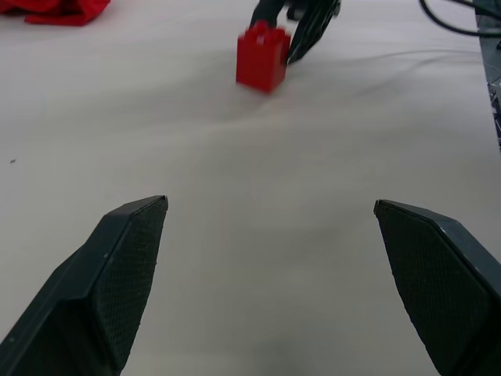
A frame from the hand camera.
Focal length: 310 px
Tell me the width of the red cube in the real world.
42 mm

